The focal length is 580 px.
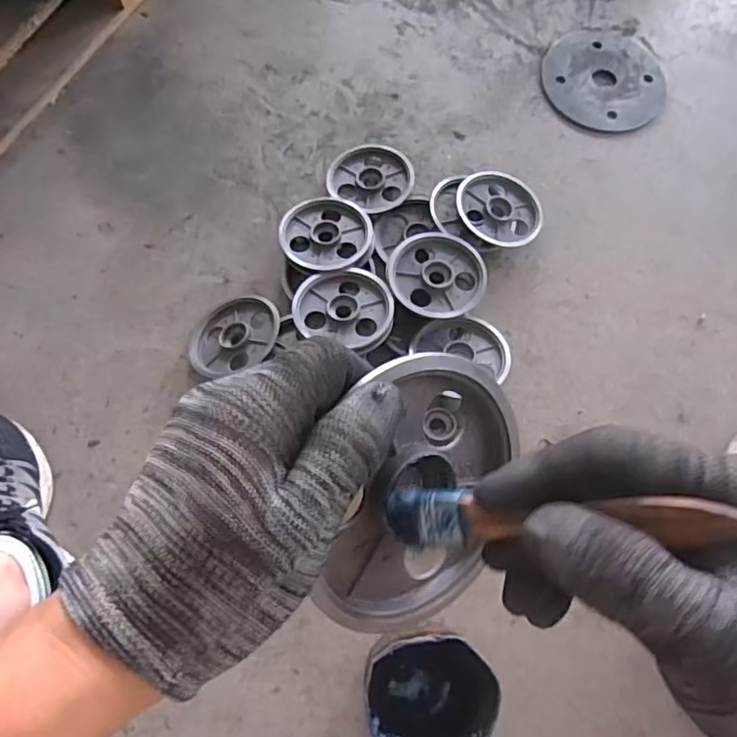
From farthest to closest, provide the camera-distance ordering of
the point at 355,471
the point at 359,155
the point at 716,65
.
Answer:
1. the point at 716,65
2. the point at 359,155
3. the point at 355,471

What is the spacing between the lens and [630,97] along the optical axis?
2.997ft

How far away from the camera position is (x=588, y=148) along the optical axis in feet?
2.898

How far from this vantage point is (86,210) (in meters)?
0.824

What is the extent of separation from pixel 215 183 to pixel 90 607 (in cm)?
76.4

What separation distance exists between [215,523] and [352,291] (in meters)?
0.592

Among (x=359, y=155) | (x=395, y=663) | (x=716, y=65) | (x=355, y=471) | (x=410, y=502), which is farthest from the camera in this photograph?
(x=716, y=65)

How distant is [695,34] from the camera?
3.210 feet

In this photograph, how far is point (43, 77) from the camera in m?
0.873

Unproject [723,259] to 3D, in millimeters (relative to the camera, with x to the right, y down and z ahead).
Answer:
(508, -156, 824)

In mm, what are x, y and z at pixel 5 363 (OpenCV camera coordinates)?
(-474, -7, 754)

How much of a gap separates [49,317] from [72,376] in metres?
0.095

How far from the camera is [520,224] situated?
0.817 meters

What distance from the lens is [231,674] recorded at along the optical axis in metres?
0.640

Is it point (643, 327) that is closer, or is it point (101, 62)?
point (643, 327)

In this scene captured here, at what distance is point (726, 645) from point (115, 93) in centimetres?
101.1

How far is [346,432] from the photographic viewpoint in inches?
7.88

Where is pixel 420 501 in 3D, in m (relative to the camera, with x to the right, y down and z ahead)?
(0.021, 0.054, 0.232)

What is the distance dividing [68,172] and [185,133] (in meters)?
0.177

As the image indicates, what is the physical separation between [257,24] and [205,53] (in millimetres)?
101

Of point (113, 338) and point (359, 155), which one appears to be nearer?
point (113, 338)

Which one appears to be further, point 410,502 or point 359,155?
point 359,155

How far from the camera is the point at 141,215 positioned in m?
0.822
